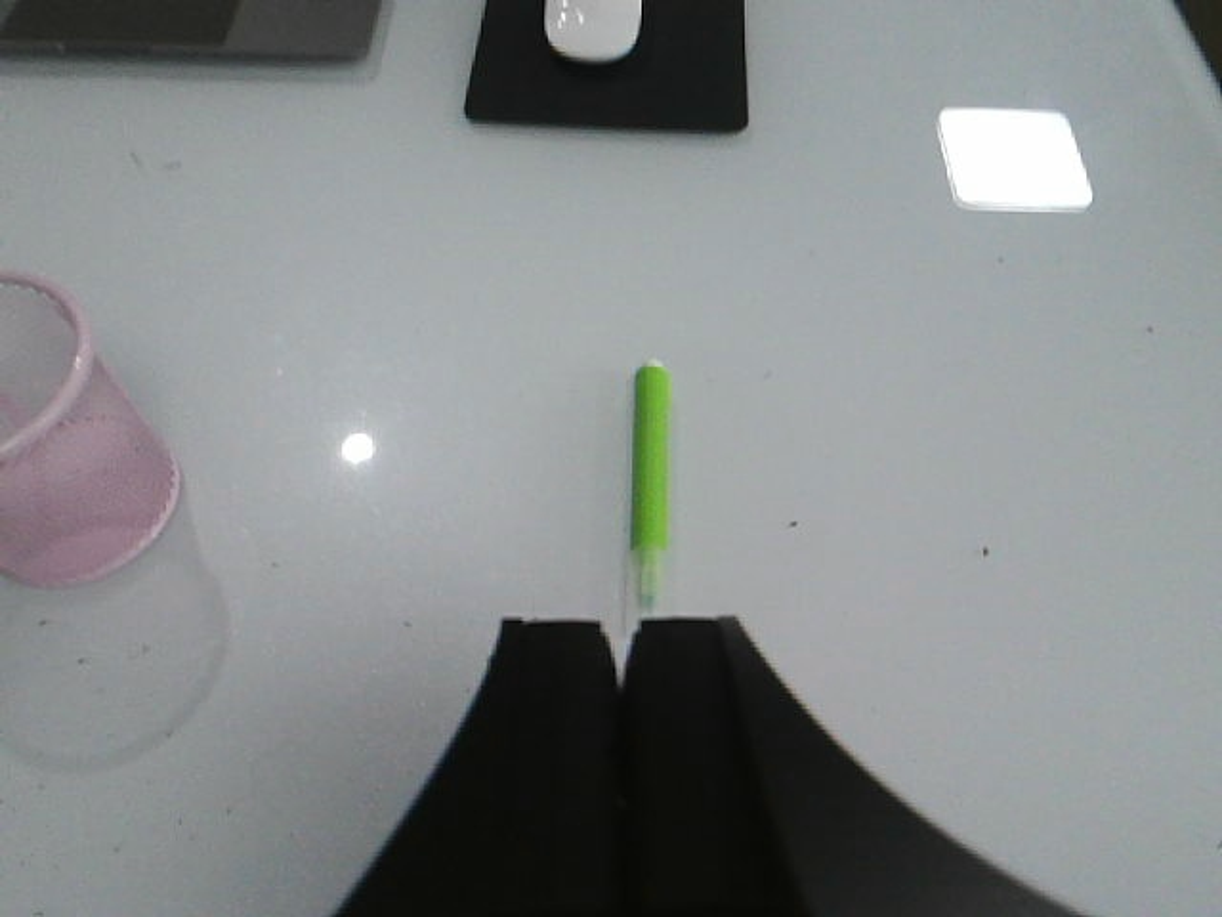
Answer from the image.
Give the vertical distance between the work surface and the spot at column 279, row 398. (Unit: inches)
0.0 inches
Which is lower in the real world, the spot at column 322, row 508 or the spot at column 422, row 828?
the spot at column 322, row 508
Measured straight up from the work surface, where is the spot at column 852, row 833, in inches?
11.1 inches
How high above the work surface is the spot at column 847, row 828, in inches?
11.1 inches
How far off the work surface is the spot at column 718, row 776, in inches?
10.7 inches
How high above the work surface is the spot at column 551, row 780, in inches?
10.8 inches
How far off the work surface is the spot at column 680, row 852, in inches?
10.9 inches
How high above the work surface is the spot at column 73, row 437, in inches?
3.2 inches
